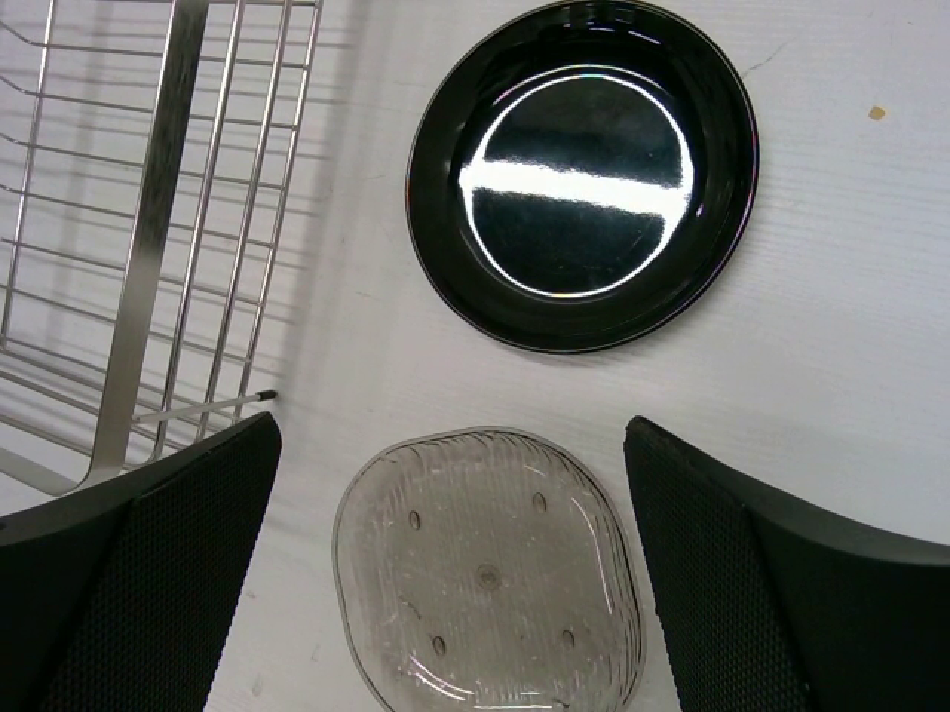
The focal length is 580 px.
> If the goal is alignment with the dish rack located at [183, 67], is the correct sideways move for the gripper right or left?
left
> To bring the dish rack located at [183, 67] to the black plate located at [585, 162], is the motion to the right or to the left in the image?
right
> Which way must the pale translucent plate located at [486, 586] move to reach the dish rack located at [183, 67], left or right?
left
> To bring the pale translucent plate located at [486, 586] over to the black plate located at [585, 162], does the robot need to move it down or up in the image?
up
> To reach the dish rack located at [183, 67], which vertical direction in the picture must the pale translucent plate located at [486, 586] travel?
up
